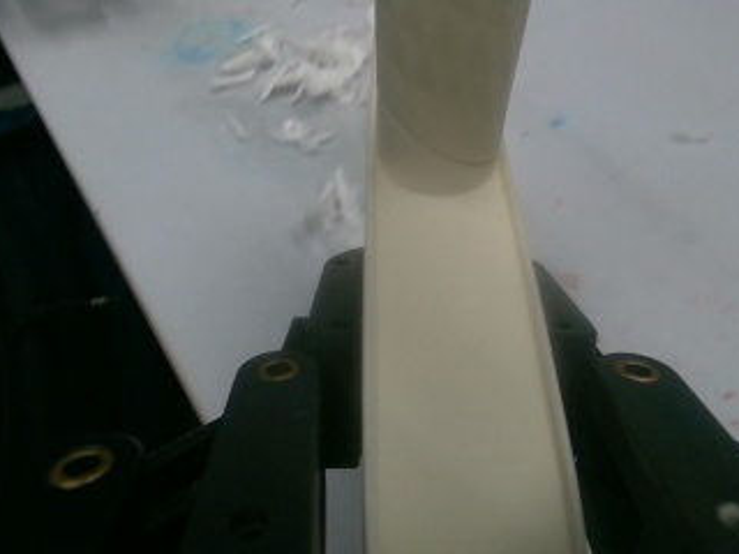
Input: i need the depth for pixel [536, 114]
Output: approx. 10.9 inches
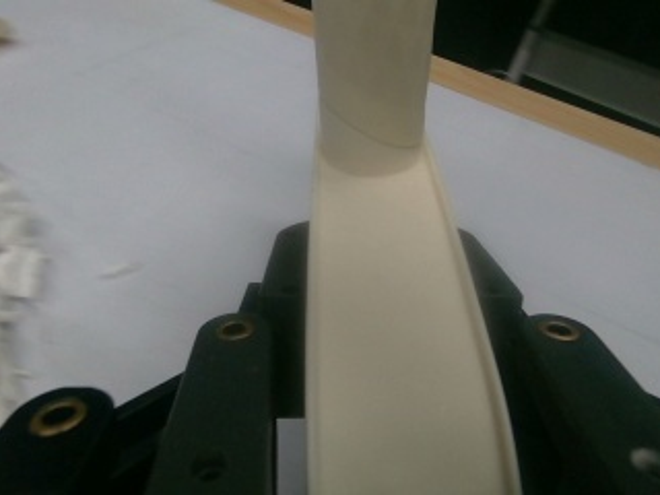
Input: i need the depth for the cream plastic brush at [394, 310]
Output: approx. 3.0 inches
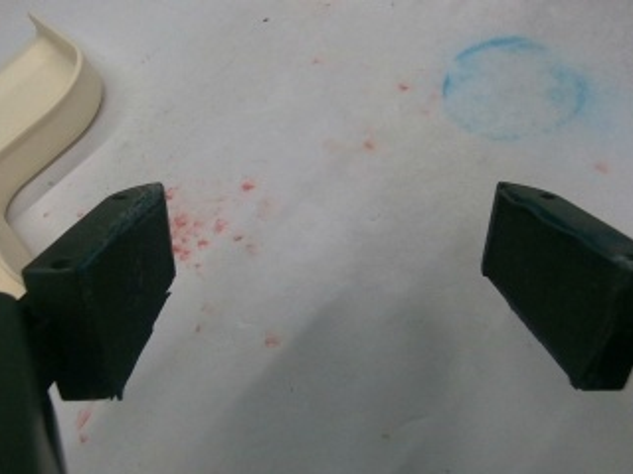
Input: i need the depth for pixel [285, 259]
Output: approx. 5.4 inches
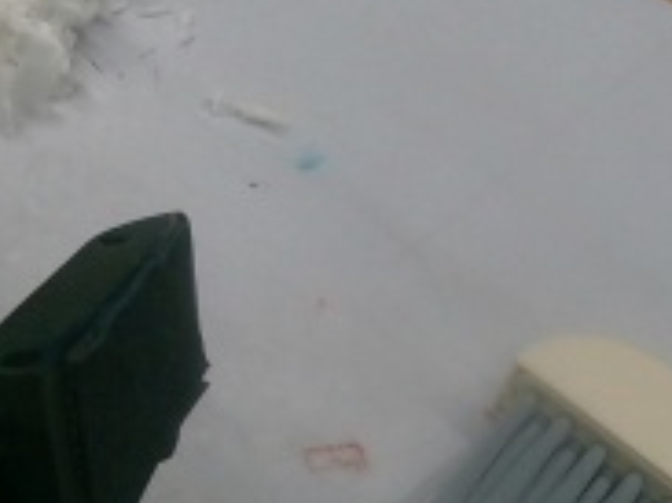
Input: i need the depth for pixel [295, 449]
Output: approx. 7.2 inches
